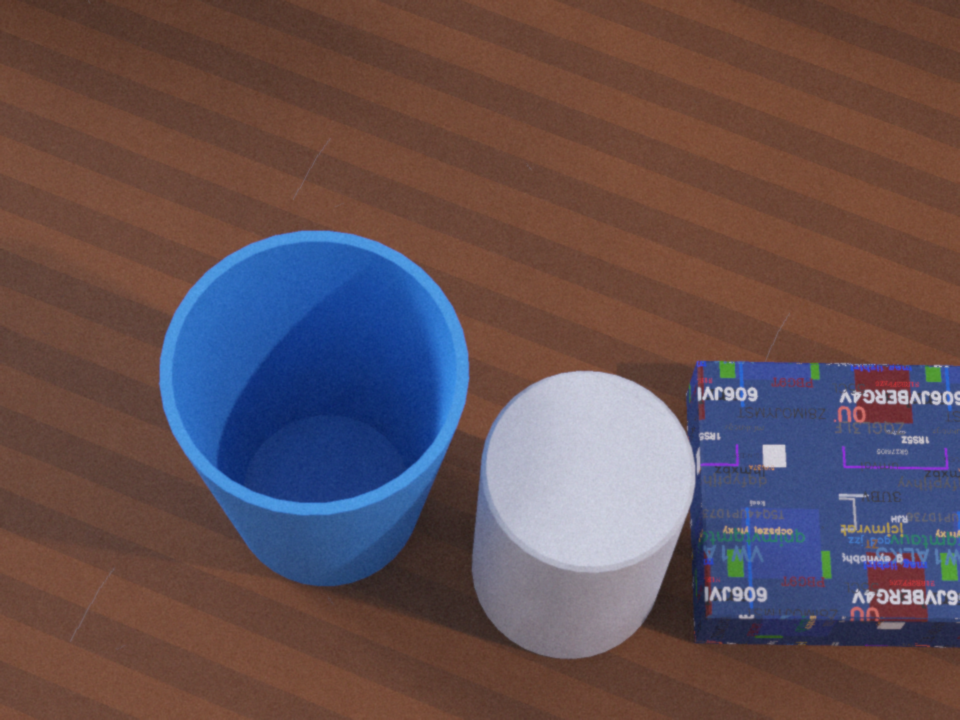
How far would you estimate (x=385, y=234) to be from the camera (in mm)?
661

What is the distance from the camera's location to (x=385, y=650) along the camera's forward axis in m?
0.610

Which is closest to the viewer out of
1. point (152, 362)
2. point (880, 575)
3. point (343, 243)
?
point (343, 243)

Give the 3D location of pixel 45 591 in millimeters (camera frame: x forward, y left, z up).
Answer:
(613, 123, -66)

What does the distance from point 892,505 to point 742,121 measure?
0.470 feet

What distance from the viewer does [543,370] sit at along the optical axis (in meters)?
0.645

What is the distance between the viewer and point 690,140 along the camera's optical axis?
678mm

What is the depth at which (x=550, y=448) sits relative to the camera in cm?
54.7

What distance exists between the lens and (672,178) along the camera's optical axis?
0.672m

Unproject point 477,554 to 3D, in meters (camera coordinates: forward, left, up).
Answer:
(0.590, 0.001, -0.053)

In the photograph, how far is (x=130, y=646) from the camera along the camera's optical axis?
60.8 centimetres

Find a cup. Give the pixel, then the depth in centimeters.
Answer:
(316,398), 62.4 centimeters

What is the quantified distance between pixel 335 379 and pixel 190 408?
6.7 centimetres

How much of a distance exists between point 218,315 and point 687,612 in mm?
162

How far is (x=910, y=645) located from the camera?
0.613 metres

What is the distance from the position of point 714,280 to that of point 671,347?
0.026 meters

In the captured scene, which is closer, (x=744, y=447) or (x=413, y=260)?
(x=744, y=447)
